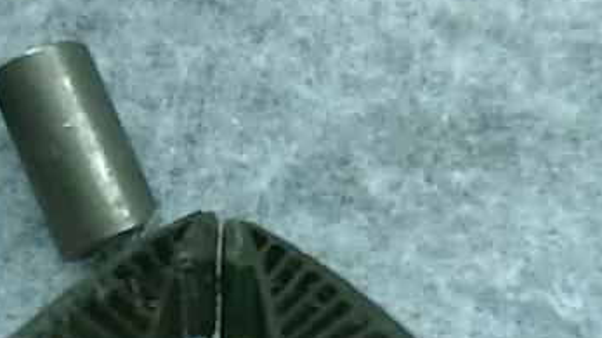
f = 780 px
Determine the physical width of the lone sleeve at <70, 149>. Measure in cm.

1.7 centimetres

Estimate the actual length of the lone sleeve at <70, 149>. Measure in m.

0.035 metres

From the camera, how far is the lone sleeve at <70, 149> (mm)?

129 millimetres

